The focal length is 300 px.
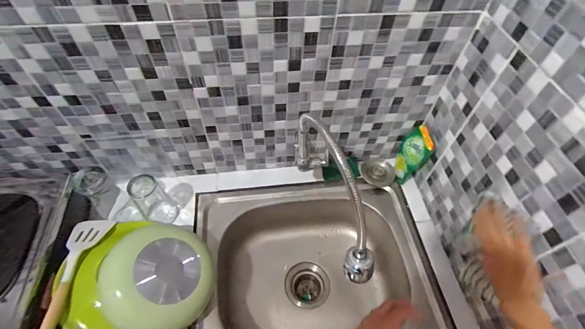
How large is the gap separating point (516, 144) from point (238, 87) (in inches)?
18.19

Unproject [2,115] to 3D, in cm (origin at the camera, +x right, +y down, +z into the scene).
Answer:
(-51.3, -8.7, 53.1)

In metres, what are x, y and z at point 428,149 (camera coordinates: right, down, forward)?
(0.295, -0.032, 0.652)

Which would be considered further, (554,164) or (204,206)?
(204,206)

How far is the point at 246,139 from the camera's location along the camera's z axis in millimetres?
670

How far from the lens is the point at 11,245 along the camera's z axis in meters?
0.523

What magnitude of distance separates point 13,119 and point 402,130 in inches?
30.86

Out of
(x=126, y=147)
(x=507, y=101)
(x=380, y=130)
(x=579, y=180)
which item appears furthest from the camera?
(x=380, y=130)

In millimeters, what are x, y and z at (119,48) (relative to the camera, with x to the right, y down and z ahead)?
(-266, -178, 460)

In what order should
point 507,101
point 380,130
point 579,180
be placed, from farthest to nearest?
1. point 380,130
2. point 507,101
3. point 579,180

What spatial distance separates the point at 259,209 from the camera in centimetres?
73.1

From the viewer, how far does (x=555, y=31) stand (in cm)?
38.0

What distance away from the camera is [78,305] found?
1.597ft

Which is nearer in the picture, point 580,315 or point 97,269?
point 580,315

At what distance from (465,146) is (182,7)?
21.26 inches

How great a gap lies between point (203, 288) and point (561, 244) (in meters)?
0.554

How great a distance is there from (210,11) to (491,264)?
594 millimetres

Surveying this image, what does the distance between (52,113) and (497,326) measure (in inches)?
34.82

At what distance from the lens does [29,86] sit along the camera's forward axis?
51.4 cm

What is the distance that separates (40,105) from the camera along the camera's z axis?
537mm

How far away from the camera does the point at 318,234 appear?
813mm

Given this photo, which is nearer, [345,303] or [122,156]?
[122,156]

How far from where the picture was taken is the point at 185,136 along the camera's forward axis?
0.639 m
